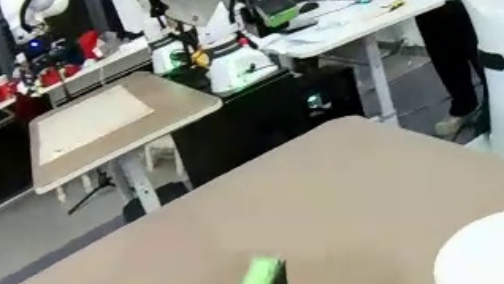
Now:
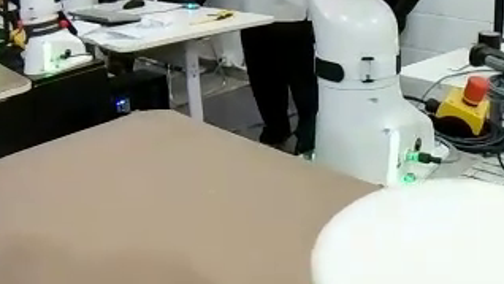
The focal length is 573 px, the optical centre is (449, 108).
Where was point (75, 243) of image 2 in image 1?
[282, 249]
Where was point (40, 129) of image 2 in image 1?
[237, 138]
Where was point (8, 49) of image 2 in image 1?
[193, 71]
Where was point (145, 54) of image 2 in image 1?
[327, 54]
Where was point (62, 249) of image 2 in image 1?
[272, 256]
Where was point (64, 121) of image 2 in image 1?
[259, 127]
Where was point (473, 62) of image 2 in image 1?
out of view
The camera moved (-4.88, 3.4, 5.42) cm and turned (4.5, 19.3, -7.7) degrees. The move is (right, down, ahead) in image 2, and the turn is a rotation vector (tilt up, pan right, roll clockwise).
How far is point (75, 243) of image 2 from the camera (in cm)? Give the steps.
Same point in image 1: (282, 249)
Lens distortion: too large to triangulate
Depth by eye: about 37.6 cm
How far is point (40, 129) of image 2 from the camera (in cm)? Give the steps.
Same point in image 1: (237, 138)
Lens distortion: too large to triangulate
Depth by eye: about 147.9 cm
